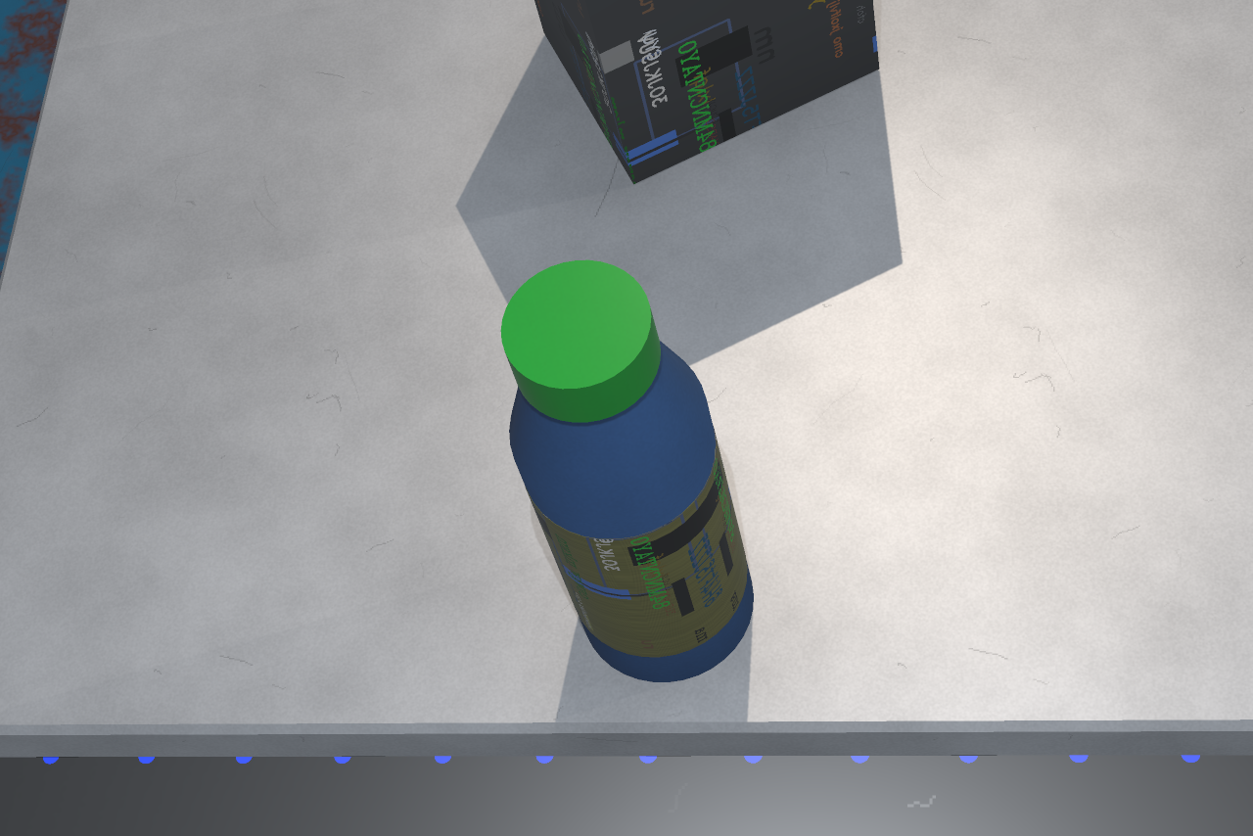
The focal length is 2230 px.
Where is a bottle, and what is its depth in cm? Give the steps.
Position in the image: (625, 474)
Edges: (531, 501), (717, 440)
Size in pixels = sqrt((717 - 531)**2 + (501 - 440)**2) = 196 px
Real size ~ 4.1 cm
Distance = focal length * real size / size in pixels = 2230 * 4.1 / 196 = 46.6 cm
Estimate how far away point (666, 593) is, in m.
0.49
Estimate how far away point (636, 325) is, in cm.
43.5
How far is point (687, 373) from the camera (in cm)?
46.5
